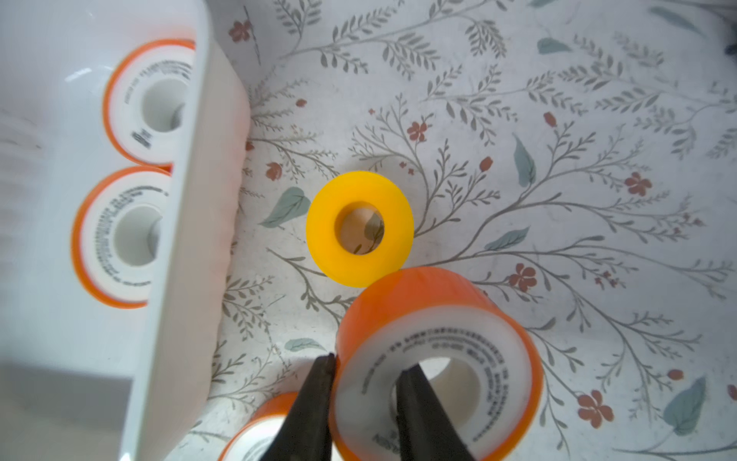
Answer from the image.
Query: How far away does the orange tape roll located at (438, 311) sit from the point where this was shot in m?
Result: Roughly 0.079 m.
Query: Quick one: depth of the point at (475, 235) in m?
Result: Around 0.161 m.
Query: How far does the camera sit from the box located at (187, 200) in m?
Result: Its depth is about 0.107 m.
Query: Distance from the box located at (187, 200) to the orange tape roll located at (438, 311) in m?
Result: Estimated: 0.106 m.
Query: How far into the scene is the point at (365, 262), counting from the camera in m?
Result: Approximately 0.137 m.
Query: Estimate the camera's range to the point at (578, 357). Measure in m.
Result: It's about 0.151 m away.
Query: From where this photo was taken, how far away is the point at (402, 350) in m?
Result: I'd estimate 0.081 m.
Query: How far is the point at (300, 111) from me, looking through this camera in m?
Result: Around 0.175 m.
